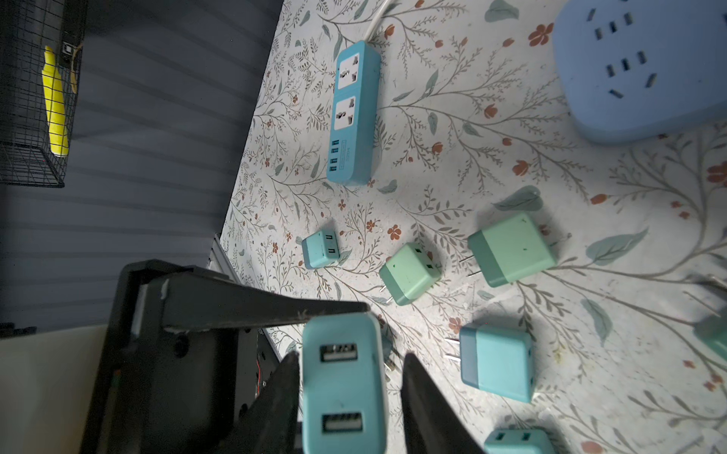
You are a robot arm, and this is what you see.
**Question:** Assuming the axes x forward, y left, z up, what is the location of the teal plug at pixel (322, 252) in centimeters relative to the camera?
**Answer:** (33.1, 3.6, -3.9)

